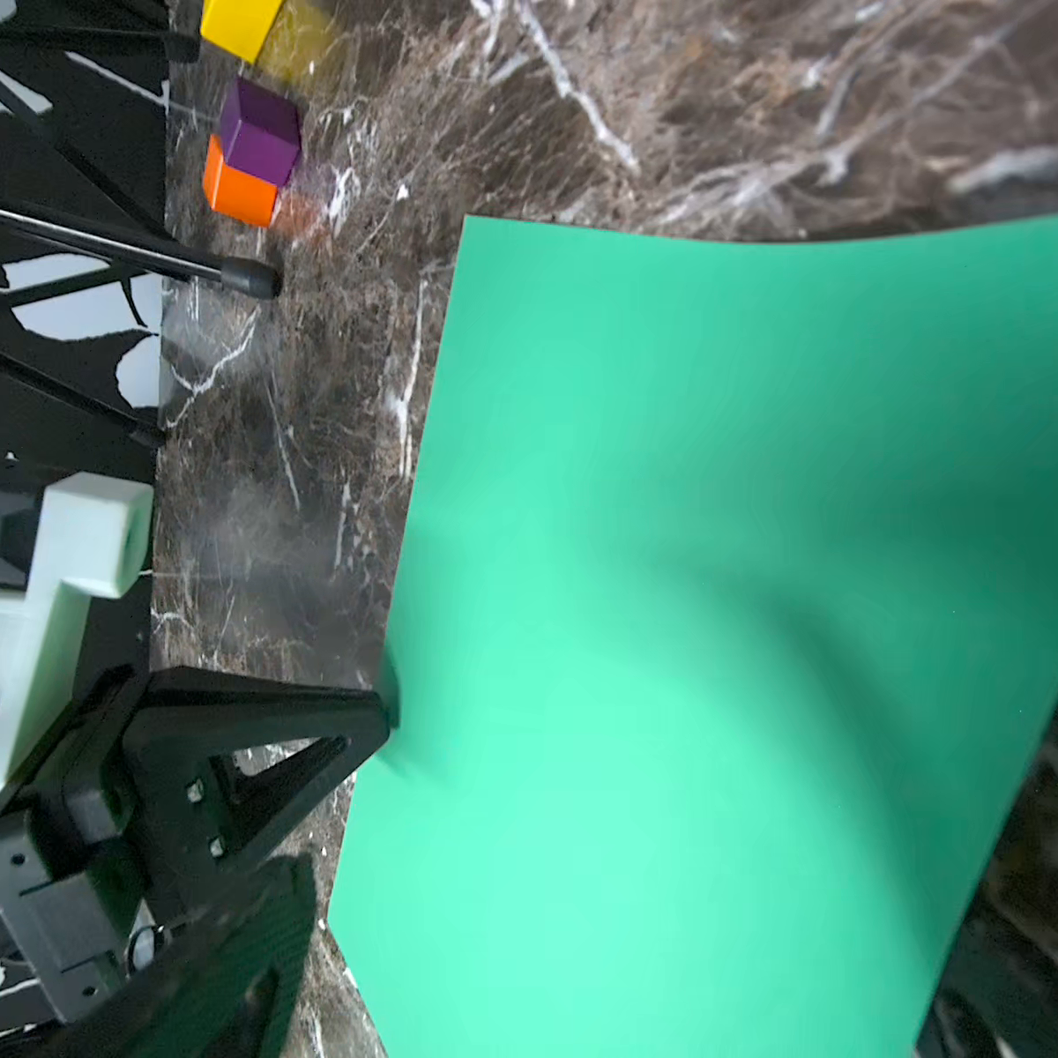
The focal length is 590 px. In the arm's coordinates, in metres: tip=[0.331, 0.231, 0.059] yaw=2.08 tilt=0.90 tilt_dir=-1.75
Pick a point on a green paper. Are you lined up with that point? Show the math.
Green paper: at (780, 487)
Going straight down, the gripper lands at: (743, 805)
Error right in the picture ~ 0.010 m
Error up in the picture ~ 0.063 m
Picture right, in the arm's axes = (cos(yaw), sin(yaw)) = (cos(2.08), sin(2.08)) = (-0.487, 0.873)
Picture up, in the arm's axes = (-sin(yaw), cos(yaw)) = (-0.873, -0.487)
Move = error right * picture right + error up * picture up = 0.010 * (-0.487, 0.873) + 0.063 * (-0.873, -0.487) = (-0.060, -0.022) m
Goal = tip + move = (0.331, 0.231) + (-0.060, -0.022) = (0.271, 0.209) m
Distance to move = sqrt((-0.060)**2 + (-0.022)**2) = 0.064 m
Lined up (within 0.02 m)? 0.064 >= 0.02, so no
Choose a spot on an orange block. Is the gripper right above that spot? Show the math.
Orange block: at (240, 196)
Going straight down, the gripper lands at: (743, 805)
Error right in the picture ~ -0.286 m
Error up in the picture ~ 0.238 m
Picture right, in the arm's axes = (cos(yaw), sin(yaw)) = (cos(2.08), sin(2.08)) = (-0.487, 0.873)
Picture up, in the arm's axes = (-sin(yaw), cos(yaw)) = (-0.873, -0.487)
Move = error right * picture right + error up * picture up = -0.286 * (-0.487, 0.873) + 0.238 * (-0.873, -0.487) = (-0.068, -0.366) m
Goal = tip + move = (0.331, 0.231) + (-0.068, -0.366) = (0.263, -0.135) m
Distance to move = sqrt((-0.068)**2 + (-0.366)**2) = 0.372 m
Lined up (within 0.02 m)? 0.372 >= 0.02, so no
